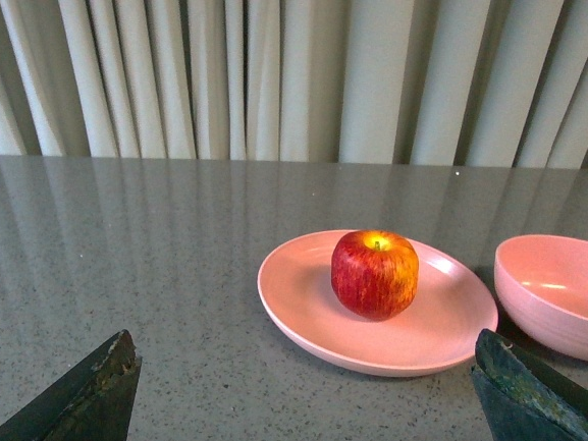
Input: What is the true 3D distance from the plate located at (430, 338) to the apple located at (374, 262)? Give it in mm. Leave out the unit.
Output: 78
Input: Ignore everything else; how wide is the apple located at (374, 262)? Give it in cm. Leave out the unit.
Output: 6.6
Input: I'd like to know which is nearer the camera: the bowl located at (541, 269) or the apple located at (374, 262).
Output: apple
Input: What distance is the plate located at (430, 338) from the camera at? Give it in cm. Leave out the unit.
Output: 31.9
